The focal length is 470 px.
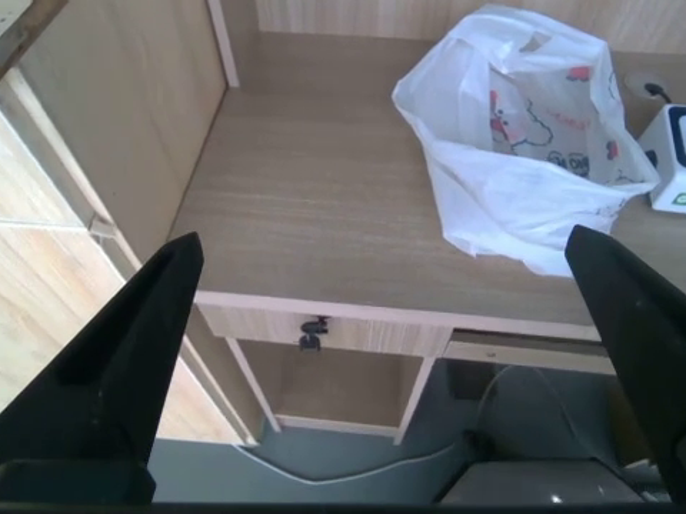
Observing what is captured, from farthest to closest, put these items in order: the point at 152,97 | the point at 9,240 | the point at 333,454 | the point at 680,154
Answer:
1. the point at 333,454
2. the point at 680,154
3. the point at 152,97
4. the point at 9,240

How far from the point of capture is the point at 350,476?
1.004m

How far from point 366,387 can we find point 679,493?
3.099 ft

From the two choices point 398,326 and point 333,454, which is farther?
point 333,454

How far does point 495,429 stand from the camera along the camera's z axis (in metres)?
1.056

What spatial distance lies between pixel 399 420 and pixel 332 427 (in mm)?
178

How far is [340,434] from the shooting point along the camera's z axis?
1.052 metres

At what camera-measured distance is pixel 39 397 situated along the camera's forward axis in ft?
0.255

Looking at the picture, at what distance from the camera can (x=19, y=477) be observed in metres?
0.064

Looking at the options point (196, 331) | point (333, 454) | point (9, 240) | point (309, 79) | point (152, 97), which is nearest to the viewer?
point (9, 240)

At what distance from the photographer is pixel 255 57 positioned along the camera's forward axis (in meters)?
0.695

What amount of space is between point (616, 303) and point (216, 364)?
652mm

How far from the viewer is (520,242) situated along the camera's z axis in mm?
449

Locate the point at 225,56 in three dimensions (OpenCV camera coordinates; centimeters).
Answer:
(-15.1, -25.5, 61.6)

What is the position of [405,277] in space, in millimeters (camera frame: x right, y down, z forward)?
(62, 22, 480)

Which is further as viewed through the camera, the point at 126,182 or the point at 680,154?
the point at 680,154

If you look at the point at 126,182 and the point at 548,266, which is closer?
the point at 126,182

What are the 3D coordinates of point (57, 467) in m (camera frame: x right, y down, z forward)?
(-0.040, 0.030, 0.067)

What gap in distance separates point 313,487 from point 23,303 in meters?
0.711

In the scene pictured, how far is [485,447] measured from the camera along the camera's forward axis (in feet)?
3.400

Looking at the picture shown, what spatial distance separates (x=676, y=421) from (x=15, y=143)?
364 millimetres

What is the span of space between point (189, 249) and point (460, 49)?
52.9cm

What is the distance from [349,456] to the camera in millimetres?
1026
